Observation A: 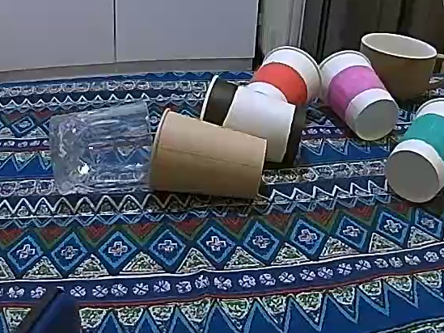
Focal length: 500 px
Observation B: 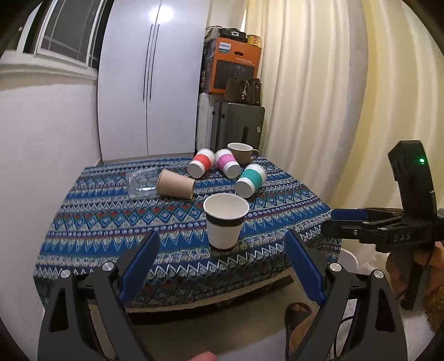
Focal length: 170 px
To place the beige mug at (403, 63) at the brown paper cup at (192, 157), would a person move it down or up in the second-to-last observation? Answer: down
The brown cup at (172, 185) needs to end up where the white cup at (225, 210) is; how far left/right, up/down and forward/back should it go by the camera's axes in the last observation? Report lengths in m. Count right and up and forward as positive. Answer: 0.127, -0.042, -0.122
